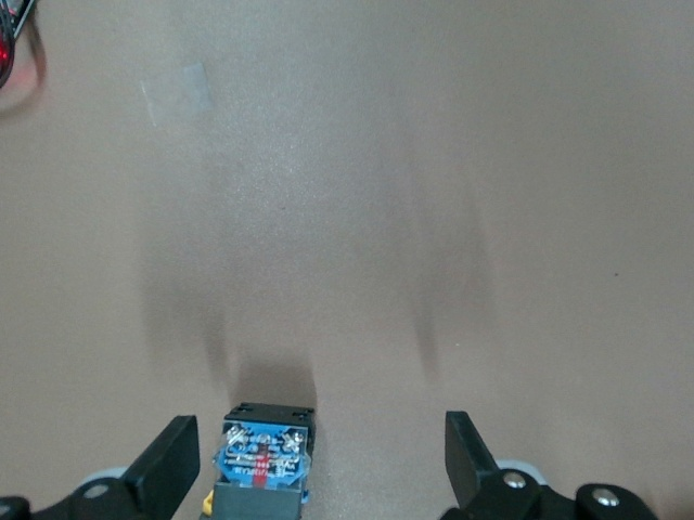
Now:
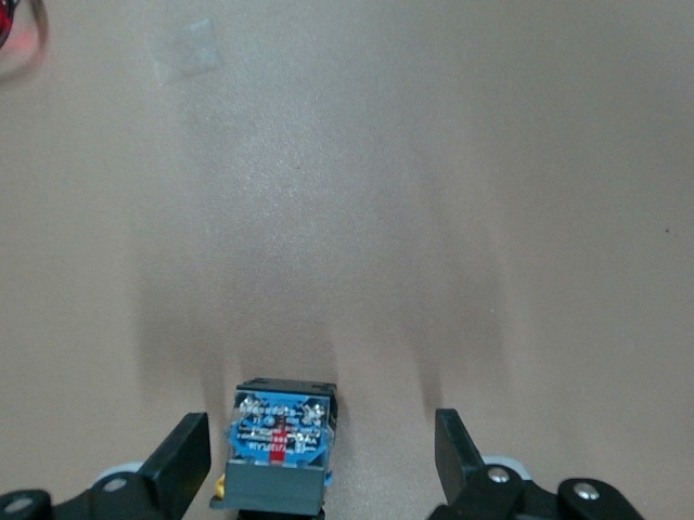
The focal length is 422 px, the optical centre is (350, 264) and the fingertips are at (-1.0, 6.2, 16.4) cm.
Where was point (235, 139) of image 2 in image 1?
[225, 179]
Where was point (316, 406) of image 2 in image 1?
[295, 434]
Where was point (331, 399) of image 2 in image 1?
[309, 428]
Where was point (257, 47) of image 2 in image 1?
[247, 91]
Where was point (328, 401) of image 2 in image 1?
[306, 430]
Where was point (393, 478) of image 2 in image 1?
[364, 492]
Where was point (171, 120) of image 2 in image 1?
[165, 160]
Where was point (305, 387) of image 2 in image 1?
[286, 415]
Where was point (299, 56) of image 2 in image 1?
[287, 102]
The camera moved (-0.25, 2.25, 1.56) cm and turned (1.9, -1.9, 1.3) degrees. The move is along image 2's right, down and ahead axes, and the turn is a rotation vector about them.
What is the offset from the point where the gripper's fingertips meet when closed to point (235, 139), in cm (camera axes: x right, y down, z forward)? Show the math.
Same point in image 1: (225, 179)
Lens distortion: small
With the camera's turn undone = (225, 179) rotated by (-1.9, 1.9, -1.3) degrees = (239, 197)
Disparity in y = 197 − 139 = 58 px
Pixels from centre = 197 − 264 = -67 px
Depth = (focal length × move down − pixels from centre × move ahead) / disparity = (422 × 2.25 − (-67) × 1.56) / 58 = (949.5 − (-104.52)) / 58 = 1054.02 / 58 = 18.2 cm
Right of the camera = (x − centre x) × depth / focal length = (235 − 350) × 18.2 / 422 = -5.0 cm
Down from the camera = (y − centre y) × depth / focal length = (139 − 264) × 18.2 / 422 = -5.4 cm
From the fingertips = (right, down, depth) − fingertips = (-5.0, -5.4, 18.2) − (-1.0, 6.2, 16.4) = (-4.0, -11.6, 1.8) cm
Would closing now pinch that exact spot? no
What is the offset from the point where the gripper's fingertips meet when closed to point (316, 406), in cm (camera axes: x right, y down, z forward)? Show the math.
Same point in image 1: (295, 434)
Lens distortion: small
With the camera's turn undone = (295, 434) rotated by (-1.9, 1.9, -1.3) degrees = (313, 451)
Disparity in y = 451 − 406 = 45 px
Pixels from centre = 451 − 264 = 187 px
Depth = (focal length × move down − pixels from centre × move ahead) / disparity = (422 × 2.25 − 187 × 1.56) / 45 = (949.5 − 291.72) / 45 = 657.78 / 45 = 14.6 cm
Right of the camera = (x − centre x) × depth / focal length = (316 − 350) × 14.6 / 422 = -1.2 cm
Down from the camera = (y − centre y) × depth / focal length = (406 − 264) × 14.6 / 422 = 4.9 cm
From the fingertips = (right, down, depth) − fingertips = (-1.2, 4.9, 14.6) − (-1.0, 6.2, 16.4) = (-0.2, -1.3, -1.8) cm
Would closing now pinch that exact spot? maybe
